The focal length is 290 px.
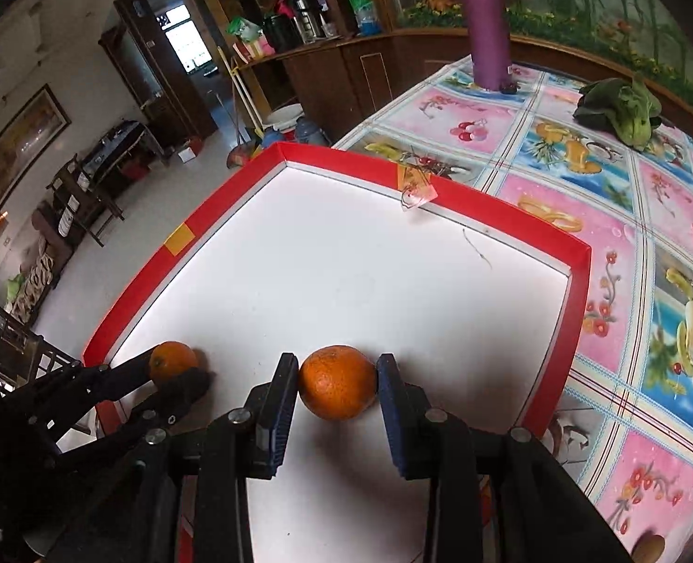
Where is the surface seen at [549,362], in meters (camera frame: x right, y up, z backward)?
(0.096, -0.037, -0.107)

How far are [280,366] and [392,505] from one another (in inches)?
3.09

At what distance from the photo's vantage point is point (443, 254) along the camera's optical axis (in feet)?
0.53

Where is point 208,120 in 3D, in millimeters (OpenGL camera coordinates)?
(-1584, 1891, -2697)

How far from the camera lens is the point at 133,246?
183.6 cm

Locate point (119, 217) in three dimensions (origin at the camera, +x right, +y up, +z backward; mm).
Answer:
(-2460, 717, -2352)

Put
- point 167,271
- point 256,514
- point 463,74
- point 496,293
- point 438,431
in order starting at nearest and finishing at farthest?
point 438,431
point 256,514
point 496,293
point 167,271
point 463,74

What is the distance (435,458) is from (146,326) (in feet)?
0.71

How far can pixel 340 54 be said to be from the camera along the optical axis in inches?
38.22

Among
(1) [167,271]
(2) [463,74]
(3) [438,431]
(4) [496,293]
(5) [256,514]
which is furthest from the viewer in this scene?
(2) [463,74]

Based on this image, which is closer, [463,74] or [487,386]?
[487,386]

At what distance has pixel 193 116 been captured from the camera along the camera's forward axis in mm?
2542

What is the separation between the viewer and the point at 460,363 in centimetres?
12.5

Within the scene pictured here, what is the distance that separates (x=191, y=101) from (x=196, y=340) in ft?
11.41

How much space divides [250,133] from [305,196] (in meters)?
2.06

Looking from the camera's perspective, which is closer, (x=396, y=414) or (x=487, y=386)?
(x=396, y=414)

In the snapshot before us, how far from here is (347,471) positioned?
0.11m

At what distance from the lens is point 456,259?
6.17 inches

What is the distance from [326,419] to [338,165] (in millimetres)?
175

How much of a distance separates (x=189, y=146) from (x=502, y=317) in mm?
3193

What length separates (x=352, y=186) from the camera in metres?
0.21

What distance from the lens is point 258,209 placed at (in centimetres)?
22.0

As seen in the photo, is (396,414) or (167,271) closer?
(396,414)
